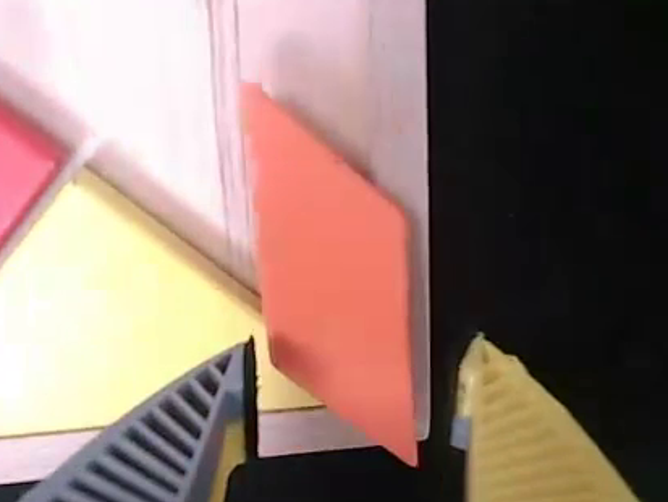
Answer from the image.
Tell me the distance between the camera and the table near 589,199. Give it in centimetres.
14.1 centimeters.

Pick the nearer of point 343,450 and the orange parallelogram near 330,256.
The orange parallelogram near 330,256.

Now determine: point 107,55 or point 547,382, which is farther from the camera?
Point 547,382.

depth of point 492,438
Give it in centimetres.
10.3 centimeters.

How far away from the viewer does point 458,344 sit in centimetres?
14.9 centimeters.

Point 405,159: less than 30 centimeters from camera?
Yep.

